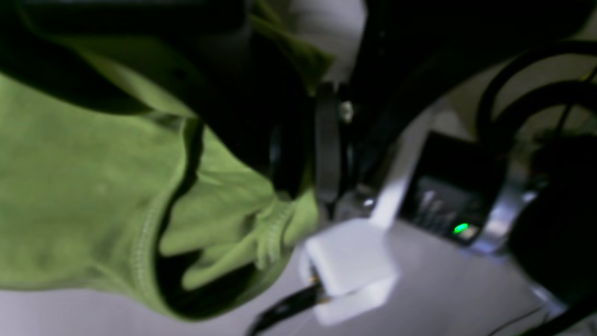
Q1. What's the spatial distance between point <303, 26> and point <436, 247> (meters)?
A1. 0.328 m

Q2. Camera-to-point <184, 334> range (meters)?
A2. 0.314 m

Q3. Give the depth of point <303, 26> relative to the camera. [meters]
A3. 0.220 m

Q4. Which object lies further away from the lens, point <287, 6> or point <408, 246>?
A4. point <408, 246>

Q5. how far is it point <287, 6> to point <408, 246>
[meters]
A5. 0.307 m

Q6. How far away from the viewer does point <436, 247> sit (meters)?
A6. 0.390 m

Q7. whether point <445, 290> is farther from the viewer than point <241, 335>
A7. yes

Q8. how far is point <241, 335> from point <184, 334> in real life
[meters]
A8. 0.061 m

